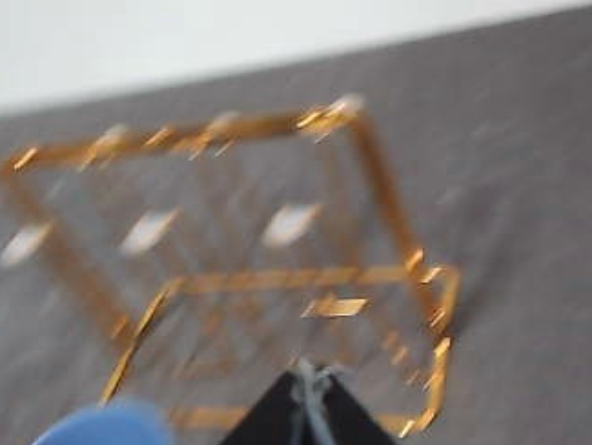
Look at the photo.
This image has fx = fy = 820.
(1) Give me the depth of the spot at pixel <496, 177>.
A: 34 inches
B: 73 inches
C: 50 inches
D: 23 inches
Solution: D
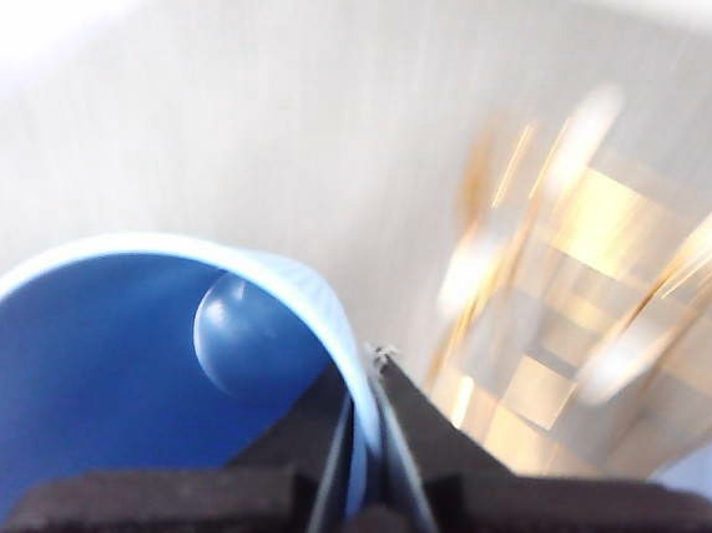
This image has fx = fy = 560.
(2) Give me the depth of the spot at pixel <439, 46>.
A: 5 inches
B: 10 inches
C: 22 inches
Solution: C
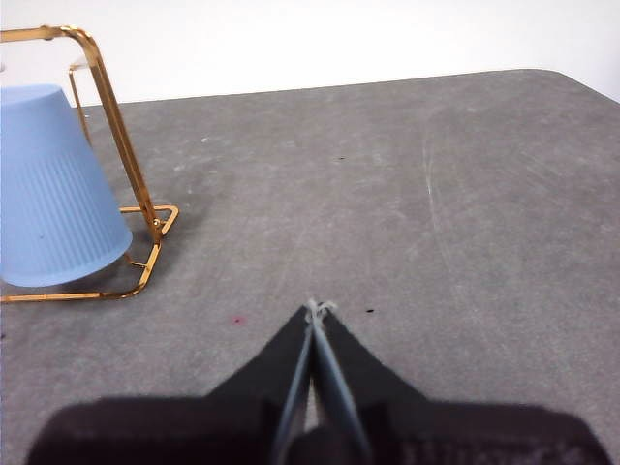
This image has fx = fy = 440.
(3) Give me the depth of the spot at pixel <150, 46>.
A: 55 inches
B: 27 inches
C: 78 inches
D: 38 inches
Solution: B
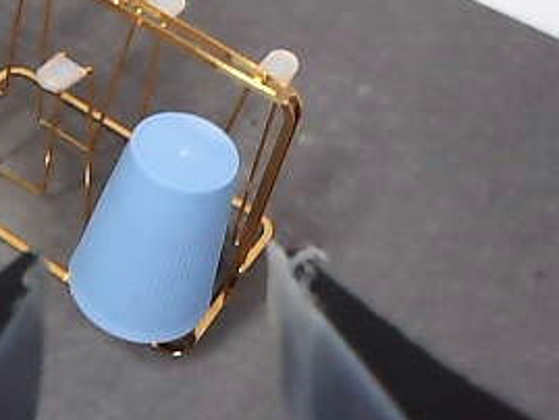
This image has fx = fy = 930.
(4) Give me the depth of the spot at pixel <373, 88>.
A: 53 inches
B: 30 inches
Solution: B
